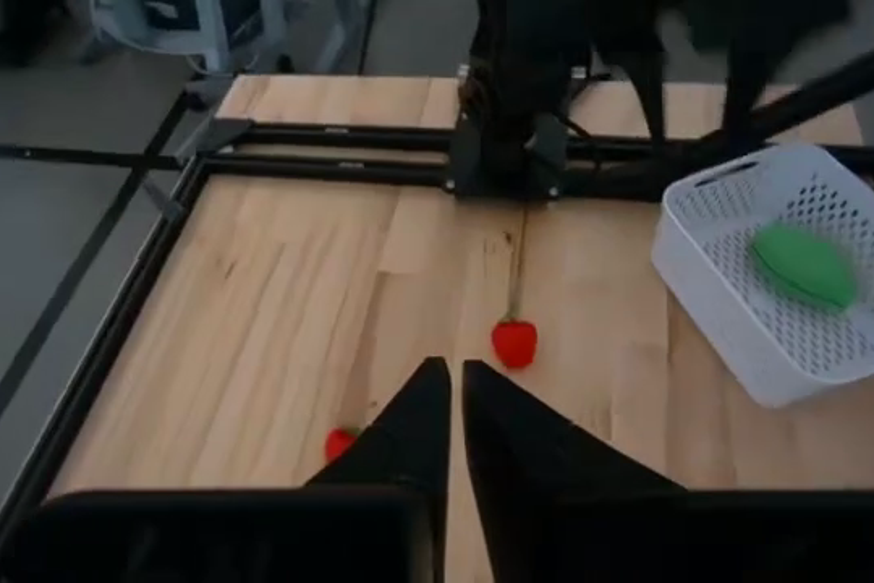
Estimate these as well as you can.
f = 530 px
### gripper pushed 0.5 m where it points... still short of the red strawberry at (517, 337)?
No.

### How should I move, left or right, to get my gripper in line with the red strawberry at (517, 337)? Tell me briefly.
Right, that's it.

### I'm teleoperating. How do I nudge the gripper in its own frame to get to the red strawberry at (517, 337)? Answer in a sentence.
It's 0.085 m right, 0.134 m down and 0.321 m forward in the gripper's frame.

